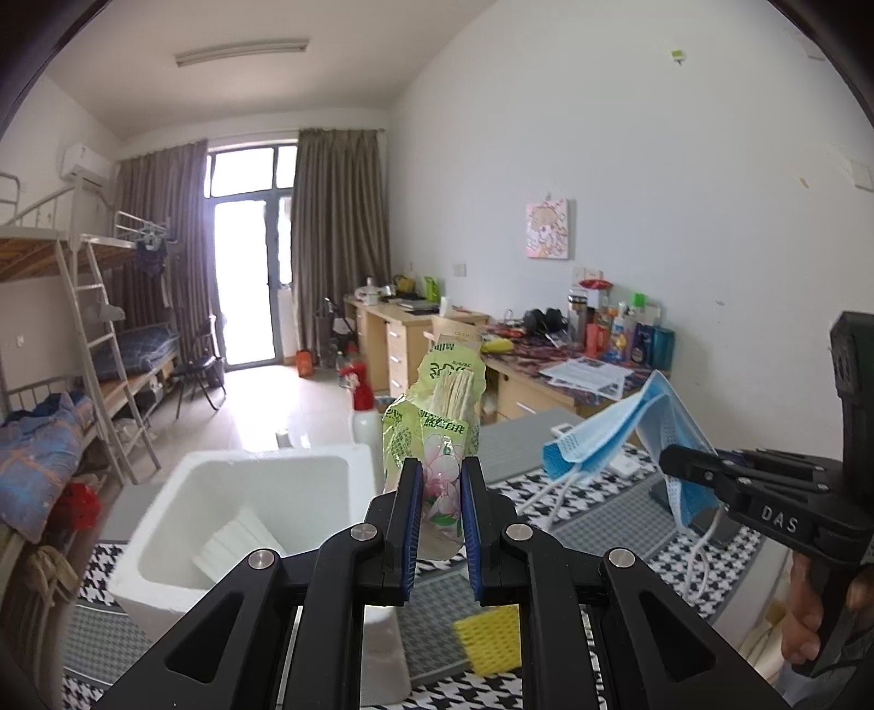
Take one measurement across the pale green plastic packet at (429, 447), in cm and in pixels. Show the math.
Physical size: about 3.6 cm
Opposite edges: (383, 442), (475, 453)
Apparent size = sqrt((475 - 383)^2 + (453 - 442)^2) = 93 px
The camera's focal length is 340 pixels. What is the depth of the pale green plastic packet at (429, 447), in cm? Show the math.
Depth = focal length * physical size / apparent size = 340 * 3.6 / 93 = 13.2 cm
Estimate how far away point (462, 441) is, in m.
0.120
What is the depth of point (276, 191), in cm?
309.2
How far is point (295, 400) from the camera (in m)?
2.664
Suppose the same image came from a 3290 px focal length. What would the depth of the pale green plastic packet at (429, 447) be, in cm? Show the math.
Depth = focal length * physical size / apparent size = 3290 * 3.6 / 93 = 127.4 cm
